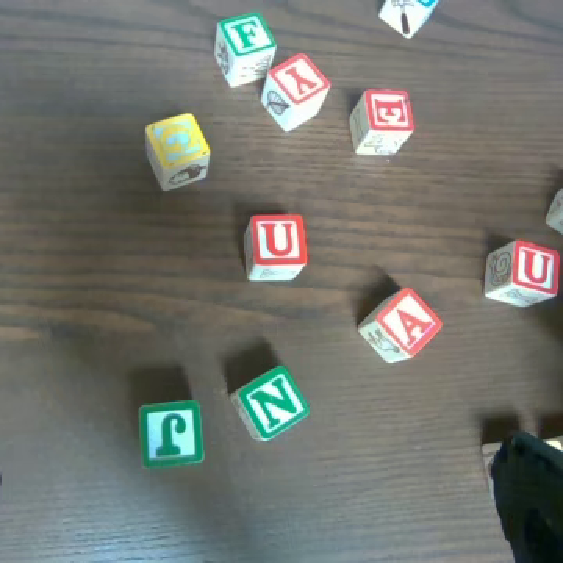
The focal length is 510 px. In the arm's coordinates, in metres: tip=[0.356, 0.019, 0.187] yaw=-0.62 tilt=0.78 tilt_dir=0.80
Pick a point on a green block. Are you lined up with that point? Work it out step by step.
Green block: at (169, 419)
Where the gripper would land if it went straight down: (189, 453)
Offset right in the picture ≈ -0.010 m
Offset up in the picture ≈ 0.016 m
Picture right, in the arm's axes = (cos(yaw), sin(yaw)) = (cos(-0.62), sin(-0.62)) = (0.814, -0.581)
Picture up, in the arm's axes = (-sin(yaw), cos(yaw)) = (0.581, 0.814)
Move = offset right · picture right + offset up · picture up = -0.010 · (0.814, -0.581) + 0.016 · (0.581, 0.814) = (0.001, 0.019) m
Goal = tip + move = (0.356, 0.019) + (0.001, 0.019) = (0.357, 0.038) m
Distance to move = √(0.001² + 0.019²) = 0.019 m
Lined up (within 0.02 m)? 0.019 < 0.02, so yes
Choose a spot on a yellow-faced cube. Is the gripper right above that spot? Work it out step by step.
Yellow-faced cube: at (177, 141)
Where the gripper would land if it went straight down: (189, 453)
Offset right in the picture ≈ -0.014 m
Offset up in the picture ≈ 0.172 m
Picture right, in the arm's axes = (cos(yaw), sin(yaw)) = (cos(-0.62), sin(-0.62)) = (0.814, -0.581)
Picture up, in the arm's axes = (-sin(yaw), cos(yaw)) = (0.581, 0.814)
Move = offset right · picture right + offset up · picture up = -0.014 · (0.814, -0.581) + 0.172 · (0.581, 0.814) = (0.089, 0.148) m
Goal = tip + move = (0.356, 0.019) + (0.089, 0.148) = (0.445, 0.167) m
Distance to move = √(0.089² + 0.148²) = 0.173 m
Lined up (within 0.02 m)? 0.173 ≥ 0.02, so no
